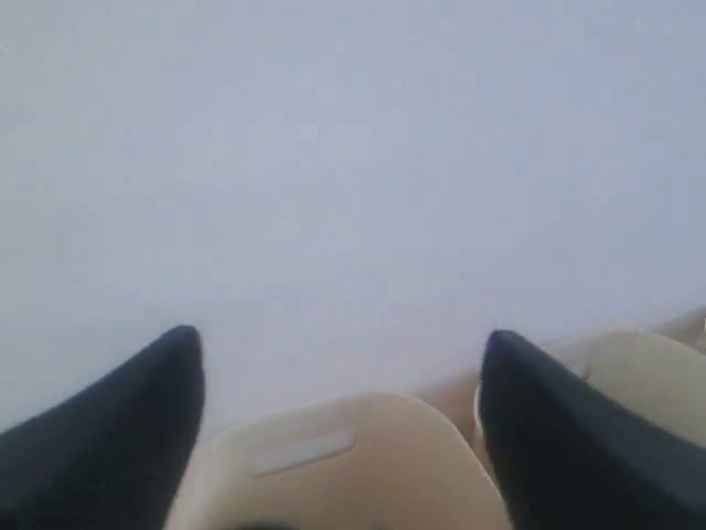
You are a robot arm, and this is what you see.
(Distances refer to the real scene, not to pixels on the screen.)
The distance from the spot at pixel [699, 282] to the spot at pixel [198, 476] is 0.391 meters.
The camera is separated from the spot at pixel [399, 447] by 0.374 meters.
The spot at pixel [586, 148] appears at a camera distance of 0.310 meters.
